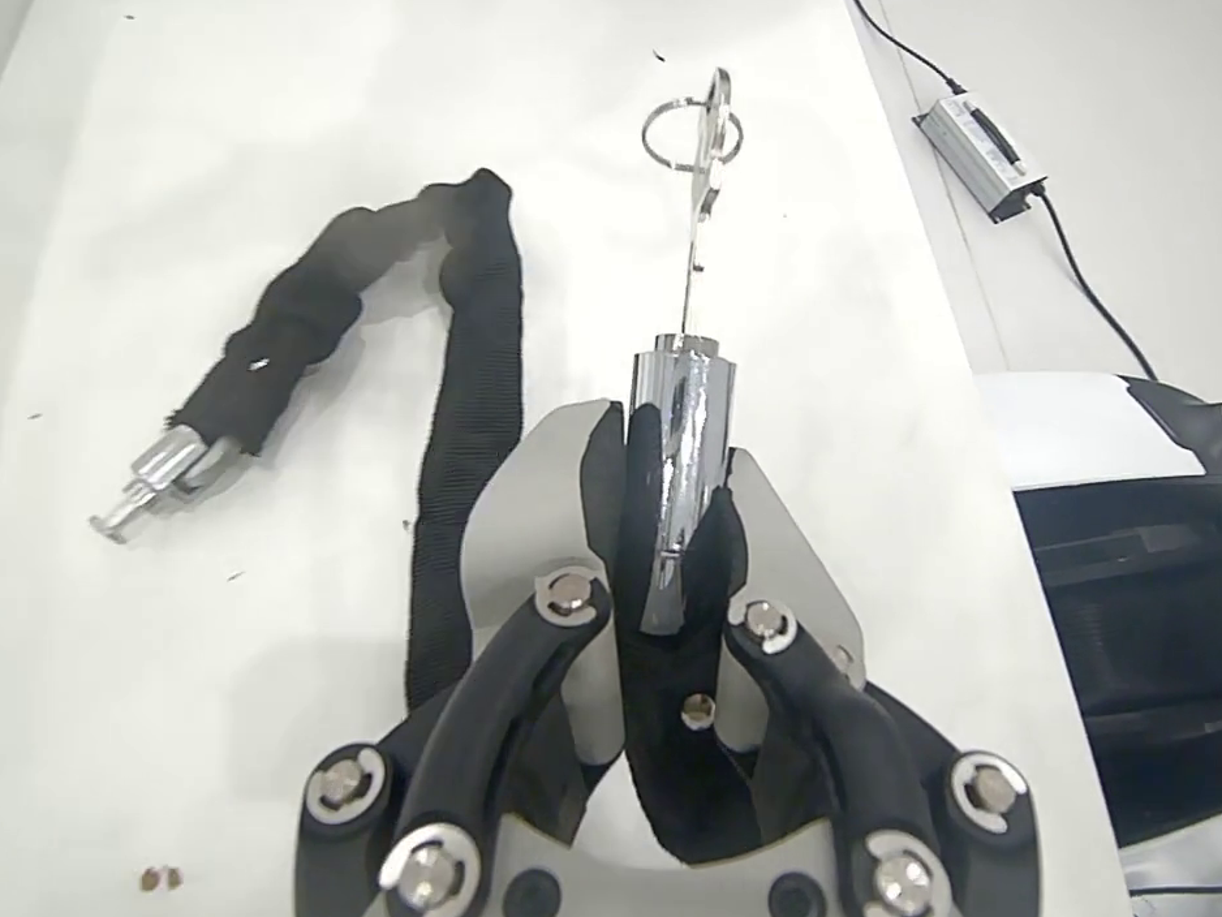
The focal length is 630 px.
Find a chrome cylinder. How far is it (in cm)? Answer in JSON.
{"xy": [684, 378], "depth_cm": 10.8}
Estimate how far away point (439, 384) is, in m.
0.206
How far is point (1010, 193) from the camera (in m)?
1.213
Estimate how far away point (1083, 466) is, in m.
0.604
